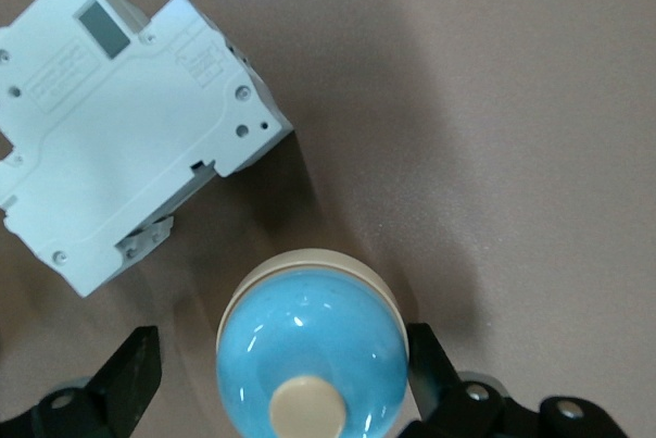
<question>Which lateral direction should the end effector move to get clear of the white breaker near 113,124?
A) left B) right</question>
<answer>B) right</answer>
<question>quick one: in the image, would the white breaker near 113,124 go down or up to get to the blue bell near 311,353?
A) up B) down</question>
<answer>B) down</answer>
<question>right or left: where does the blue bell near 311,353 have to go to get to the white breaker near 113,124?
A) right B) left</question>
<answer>B) left</answer>
